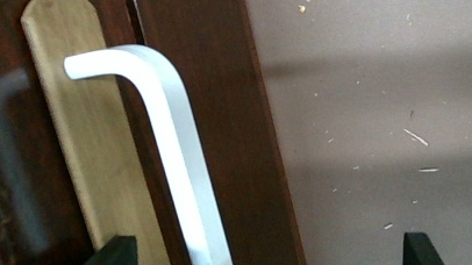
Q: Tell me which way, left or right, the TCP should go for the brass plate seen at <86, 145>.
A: left
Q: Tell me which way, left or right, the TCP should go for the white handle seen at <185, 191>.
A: left
